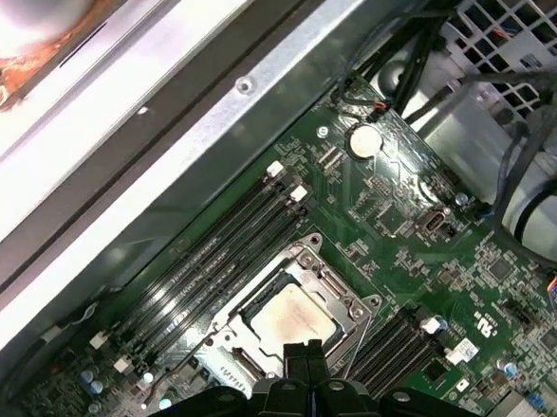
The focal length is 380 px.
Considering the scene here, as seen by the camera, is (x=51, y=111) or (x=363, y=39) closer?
(x=363, y=39)

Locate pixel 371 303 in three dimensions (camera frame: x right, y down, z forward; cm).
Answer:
(6.0, 6.2, 24.3)

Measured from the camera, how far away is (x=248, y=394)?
0.782ft

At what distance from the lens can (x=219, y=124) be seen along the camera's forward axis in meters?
0.092

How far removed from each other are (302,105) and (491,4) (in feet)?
0.382

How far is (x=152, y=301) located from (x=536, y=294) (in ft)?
0.824

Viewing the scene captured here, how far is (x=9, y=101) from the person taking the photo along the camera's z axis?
0.257m

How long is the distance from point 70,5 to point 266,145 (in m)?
0.159

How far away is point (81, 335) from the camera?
0.782 feet

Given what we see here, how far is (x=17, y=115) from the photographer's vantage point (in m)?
0.260

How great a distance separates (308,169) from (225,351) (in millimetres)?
128

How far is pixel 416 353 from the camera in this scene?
9.32 inches

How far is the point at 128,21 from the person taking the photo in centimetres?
26.2

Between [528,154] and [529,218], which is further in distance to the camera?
[529,218]

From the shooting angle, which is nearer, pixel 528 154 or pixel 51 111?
pixel 528 154

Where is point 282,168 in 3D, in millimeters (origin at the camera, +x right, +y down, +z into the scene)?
(2, -24, 223)

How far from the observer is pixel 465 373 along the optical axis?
0.244 m

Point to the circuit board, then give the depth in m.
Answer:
[399,226], 0.243 m
